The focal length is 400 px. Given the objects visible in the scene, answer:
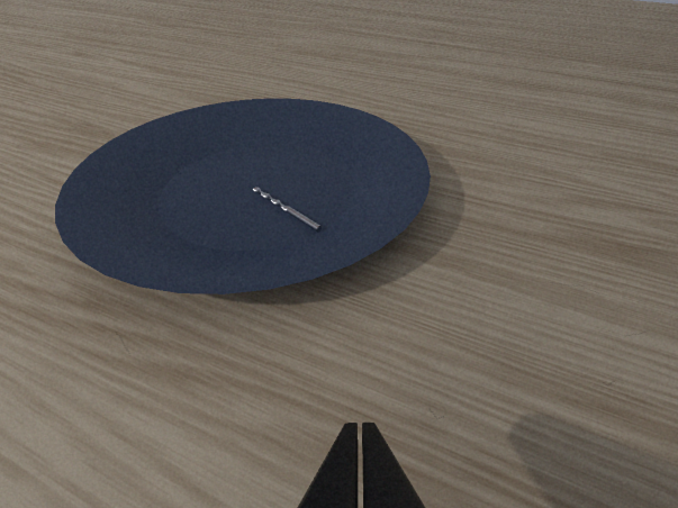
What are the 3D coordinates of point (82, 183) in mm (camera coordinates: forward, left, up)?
(221, 135, 37)

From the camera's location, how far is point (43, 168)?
10.59 inches

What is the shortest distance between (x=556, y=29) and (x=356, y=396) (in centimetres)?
59.1

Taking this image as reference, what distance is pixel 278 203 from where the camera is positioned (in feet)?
0.729

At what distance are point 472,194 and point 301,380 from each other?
0.500 ft

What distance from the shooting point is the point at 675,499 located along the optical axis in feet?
0.374

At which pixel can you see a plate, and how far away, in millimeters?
(209, 210), 223 millimeters

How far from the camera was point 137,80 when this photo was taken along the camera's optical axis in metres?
0.388

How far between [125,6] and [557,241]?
2.344 ft

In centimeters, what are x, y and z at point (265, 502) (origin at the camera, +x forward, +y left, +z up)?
(11.9, 2.1, -7.4)

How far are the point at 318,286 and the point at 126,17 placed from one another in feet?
1.947

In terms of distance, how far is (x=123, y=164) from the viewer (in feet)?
0.796

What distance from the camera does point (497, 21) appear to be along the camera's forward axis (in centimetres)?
55.4

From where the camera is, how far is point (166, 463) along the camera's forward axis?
12.9cm

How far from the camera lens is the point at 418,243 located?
0.204 m
